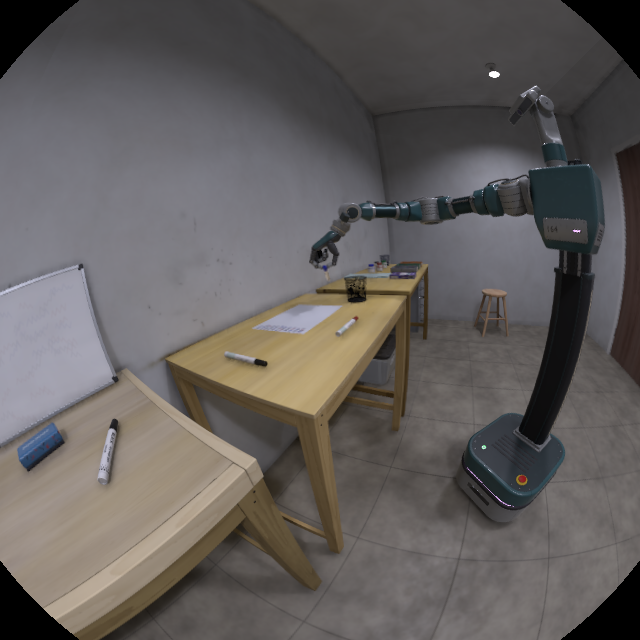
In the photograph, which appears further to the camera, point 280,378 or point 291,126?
point 291,126

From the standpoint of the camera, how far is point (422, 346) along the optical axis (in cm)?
214.0

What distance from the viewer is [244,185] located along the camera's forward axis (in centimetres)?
81.6

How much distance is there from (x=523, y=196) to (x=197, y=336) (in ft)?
3.558

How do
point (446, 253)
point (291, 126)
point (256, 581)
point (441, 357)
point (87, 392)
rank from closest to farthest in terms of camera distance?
1. point (87, 392)
2. point (256, 581)
3. point (291, 126)
4. point (441, 357)
5. point (446, 253)

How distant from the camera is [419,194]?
239.5 centimetres

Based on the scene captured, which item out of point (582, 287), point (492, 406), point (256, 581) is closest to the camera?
point (582, 287)

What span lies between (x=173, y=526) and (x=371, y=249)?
90.48 inches

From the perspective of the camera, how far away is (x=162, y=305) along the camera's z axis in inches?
23.44

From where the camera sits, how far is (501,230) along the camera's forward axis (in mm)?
2048

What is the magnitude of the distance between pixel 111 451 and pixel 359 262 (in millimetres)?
1921

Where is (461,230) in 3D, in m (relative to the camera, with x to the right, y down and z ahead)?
(1.616, -1.022, 2.298)

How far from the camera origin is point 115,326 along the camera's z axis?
469 mm

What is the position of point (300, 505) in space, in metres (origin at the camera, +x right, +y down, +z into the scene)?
(-0.084, 0.795, 0.819)

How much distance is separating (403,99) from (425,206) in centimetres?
238.3

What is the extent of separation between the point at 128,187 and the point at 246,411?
35.63 inches

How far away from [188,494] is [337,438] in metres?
1.153

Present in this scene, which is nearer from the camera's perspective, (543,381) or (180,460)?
(180,460)

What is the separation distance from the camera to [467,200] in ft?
2.030

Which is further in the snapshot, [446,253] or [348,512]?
[446,253]

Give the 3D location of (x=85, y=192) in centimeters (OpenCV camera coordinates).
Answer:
(-58.6, -31.8, 33.4)

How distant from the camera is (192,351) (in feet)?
2.107

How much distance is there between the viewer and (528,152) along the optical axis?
1.512 meters
